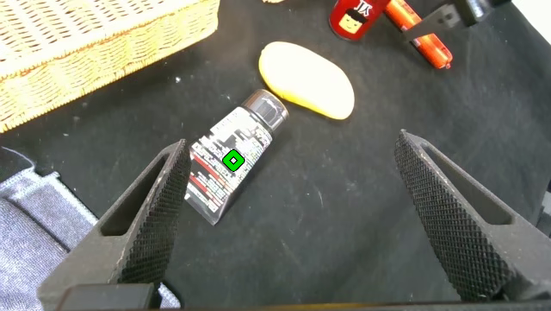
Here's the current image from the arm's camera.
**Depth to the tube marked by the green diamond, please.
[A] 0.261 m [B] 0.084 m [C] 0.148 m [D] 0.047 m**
[A] 0.261 m

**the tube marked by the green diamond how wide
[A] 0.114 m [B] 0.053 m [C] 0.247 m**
[B] 0.053 m

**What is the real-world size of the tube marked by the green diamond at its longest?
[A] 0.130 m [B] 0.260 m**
[A] 0.130 m

